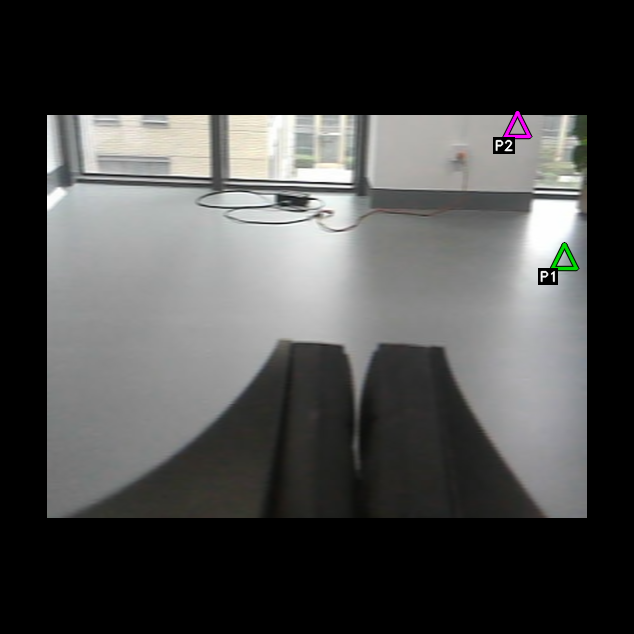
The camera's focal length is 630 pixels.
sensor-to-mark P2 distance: 3.1 m.
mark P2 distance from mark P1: 0.8 m.
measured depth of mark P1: 2.7 m.
